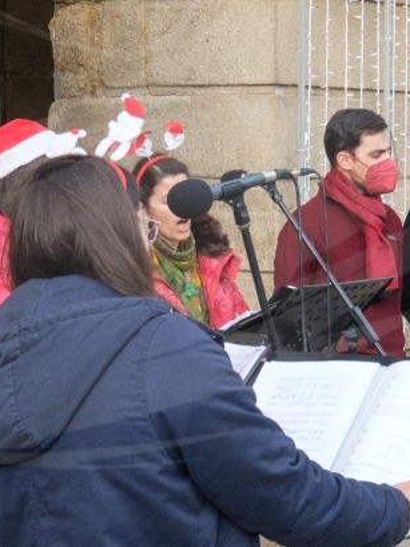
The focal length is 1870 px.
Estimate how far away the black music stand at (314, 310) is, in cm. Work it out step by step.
Edge pixels: (221, 329), (388, 280)
True size parallel to the image plane ≈ 39.2 cm
Size in pixels = √((388 − 221)² + (329 − 280)²) = 174 px
Distance from the camera = focal length × true size / size in pixels = 1870 × 39.2 / 174 = 421.3 cm
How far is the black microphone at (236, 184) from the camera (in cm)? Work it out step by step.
Edge pixels: (168, 201), (317, 174)
True size parallel to the image plane ≈ 26.5 cm
Size in pixels = √((317 − 168)² + (201 − 174)²) = 151 px
Distance from the camera = focal length × true size / size in pixels = 1870 × 26.5 / 151 = 328.2 cm
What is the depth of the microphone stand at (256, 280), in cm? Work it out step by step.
Edge pixels: (235, 195), (272, 351)
True size parallel to the image plane ≈ 30.0 cm
Size in pixels = √((272 − 235)² + (351 − 195)²) = 160 px
Distance from the camera = focal length × true size / size in pixels = 1870 × 30.0 / 160 = 350.6 cm
